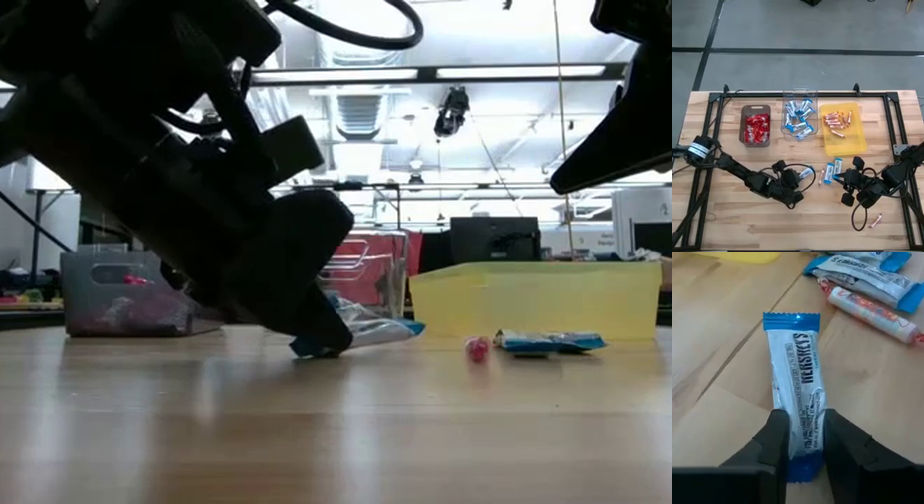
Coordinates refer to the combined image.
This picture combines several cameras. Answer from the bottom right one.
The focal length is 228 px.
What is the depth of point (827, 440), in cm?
8.6
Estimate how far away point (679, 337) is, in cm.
14.9
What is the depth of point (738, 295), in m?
0.165
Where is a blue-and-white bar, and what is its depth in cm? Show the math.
Pixel: (799, 381)
Endpoints: (790, 313), (803, 481)
Apparent size = sqrt((803 - 790)^2 + (481 - 313)^2) = 169 px
Real size ≈ 8.3 cm
Distance = focal length * real size / apparent size = 228 * 8.3 / 169 = 11.2 cm
